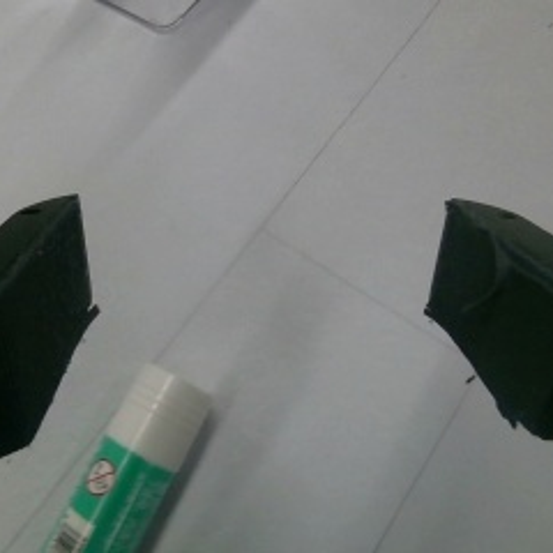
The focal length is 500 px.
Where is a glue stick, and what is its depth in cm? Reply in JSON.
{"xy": [155, 425], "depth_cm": 15.2}
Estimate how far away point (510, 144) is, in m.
0.195
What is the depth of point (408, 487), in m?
0.158
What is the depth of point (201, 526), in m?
0.160
